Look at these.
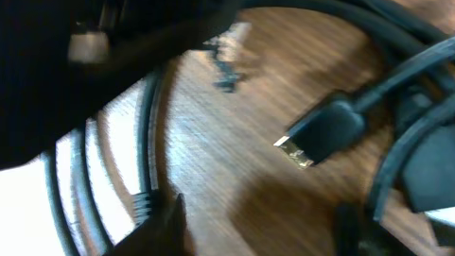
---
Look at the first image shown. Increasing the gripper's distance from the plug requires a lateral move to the left.
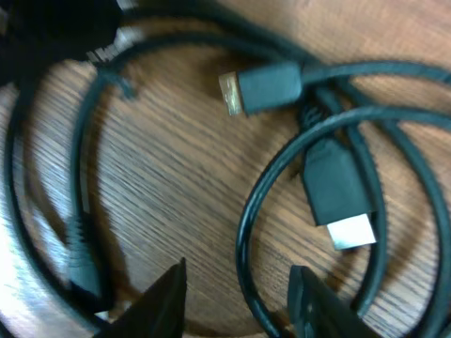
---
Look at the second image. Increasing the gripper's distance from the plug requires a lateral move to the left.
